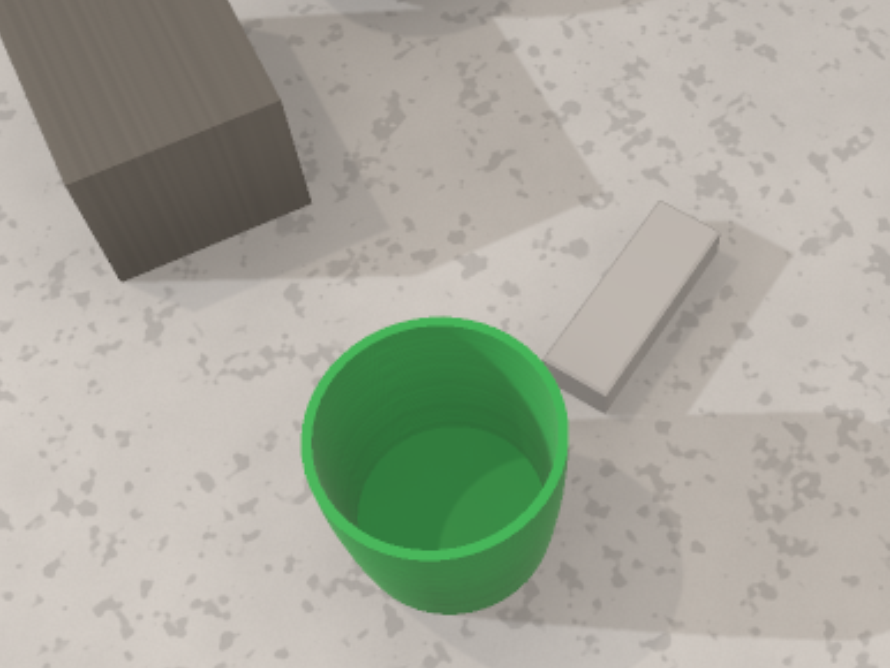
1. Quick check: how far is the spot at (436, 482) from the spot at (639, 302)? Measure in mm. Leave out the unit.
67
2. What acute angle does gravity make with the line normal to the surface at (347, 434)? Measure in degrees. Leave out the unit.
86
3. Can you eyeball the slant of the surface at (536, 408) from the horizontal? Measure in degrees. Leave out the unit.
87
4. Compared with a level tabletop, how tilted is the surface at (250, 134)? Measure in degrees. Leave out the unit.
90
